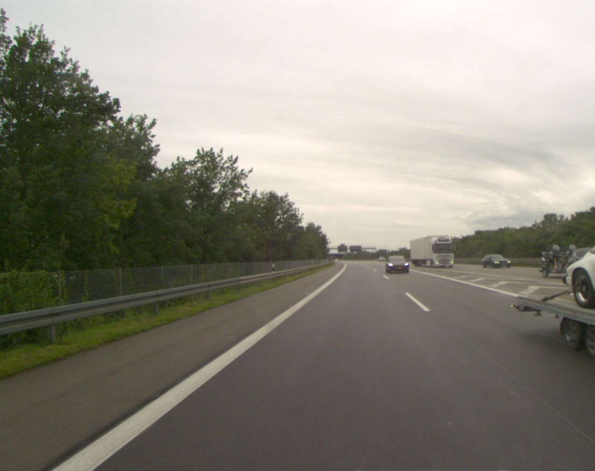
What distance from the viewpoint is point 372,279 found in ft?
92.7

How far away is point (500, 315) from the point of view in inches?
404

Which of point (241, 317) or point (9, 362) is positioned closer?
point (9, 362)

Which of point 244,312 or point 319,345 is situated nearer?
point 319,345

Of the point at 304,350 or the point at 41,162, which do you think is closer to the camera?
the point at 304,350

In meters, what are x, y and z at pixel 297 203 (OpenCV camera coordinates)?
(0.55, -4.83, 66.34)

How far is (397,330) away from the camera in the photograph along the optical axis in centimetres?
910

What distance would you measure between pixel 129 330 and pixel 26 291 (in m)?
2.36

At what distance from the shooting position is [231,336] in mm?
9598

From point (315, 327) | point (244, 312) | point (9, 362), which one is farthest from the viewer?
point (244, 312)

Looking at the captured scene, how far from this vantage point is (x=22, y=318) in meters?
9.52

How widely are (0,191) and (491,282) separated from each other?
20.8 m

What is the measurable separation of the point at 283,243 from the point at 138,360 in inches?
1998

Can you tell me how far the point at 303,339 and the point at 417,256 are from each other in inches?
2200

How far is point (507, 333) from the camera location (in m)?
8.08

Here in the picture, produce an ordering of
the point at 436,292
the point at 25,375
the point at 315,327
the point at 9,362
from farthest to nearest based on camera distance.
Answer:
1. the point at 436,292
2. the point at 315,327
3. the point at 9,362
4. the point at 25,375

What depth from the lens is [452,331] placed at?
8.66 m

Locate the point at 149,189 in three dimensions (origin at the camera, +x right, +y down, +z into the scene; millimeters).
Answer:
(-6462, -2000, 20713)

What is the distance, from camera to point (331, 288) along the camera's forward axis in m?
22.3

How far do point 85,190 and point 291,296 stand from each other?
28.8 feet

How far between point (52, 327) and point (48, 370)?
122 cm

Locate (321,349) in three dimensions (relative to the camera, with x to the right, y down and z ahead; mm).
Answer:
(494, 2106, 7695)

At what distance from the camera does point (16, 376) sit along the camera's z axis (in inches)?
276
